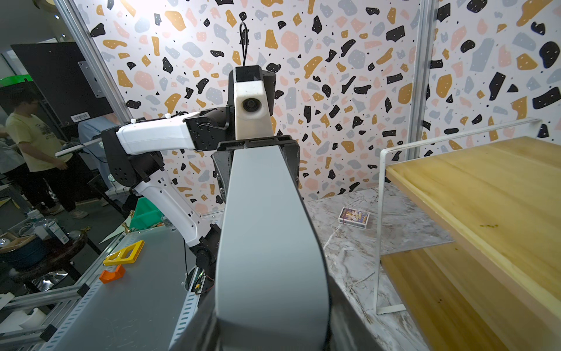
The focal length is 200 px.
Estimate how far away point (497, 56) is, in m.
0.459
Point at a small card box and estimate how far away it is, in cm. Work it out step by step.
Pixel: (353, 216)
Edge pixels: (340, 214), (367, 220)
Size in pixels = sqrt((367 - 340)**2 + (220 - 214)**2) = 28 px
Physical size ~ 8.8 cm
Depth = focal length * physical size / size in pixels = 200 * 8.8 / 28 = 62.9 cm
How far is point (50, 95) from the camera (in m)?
0.648
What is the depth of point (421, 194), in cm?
22.0
